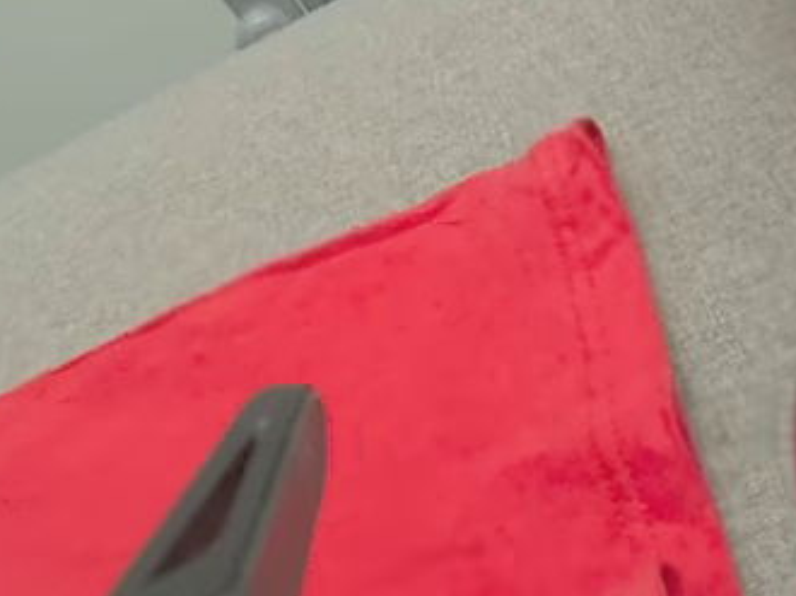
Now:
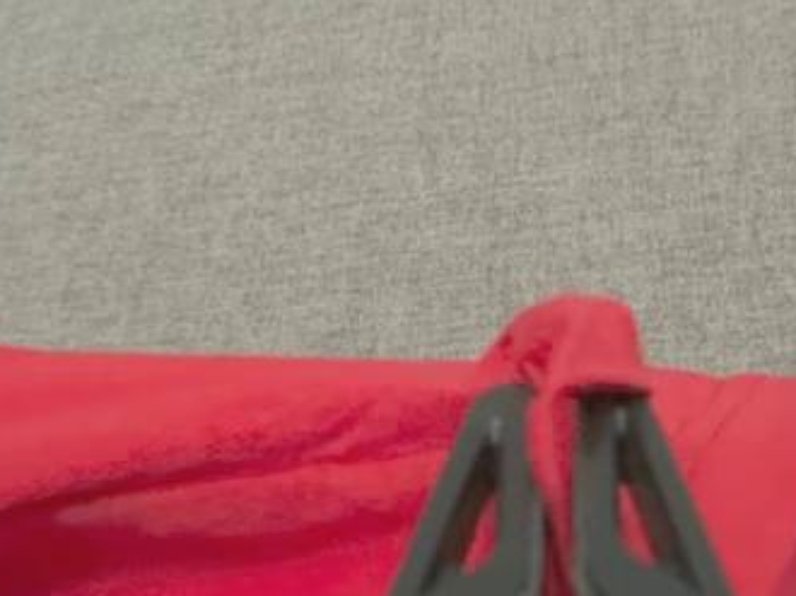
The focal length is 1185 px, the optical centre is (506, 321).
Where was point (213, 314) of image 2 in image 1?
hidden
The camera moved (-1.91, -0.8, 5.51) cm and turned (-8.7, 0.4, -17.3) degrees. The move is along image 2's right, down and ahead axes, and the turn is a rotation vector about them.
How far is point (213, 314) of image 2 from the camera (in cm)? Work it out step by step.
Match in image 1: hidden, so can't triangulate
Estimated depth ≈ 20.3 cm
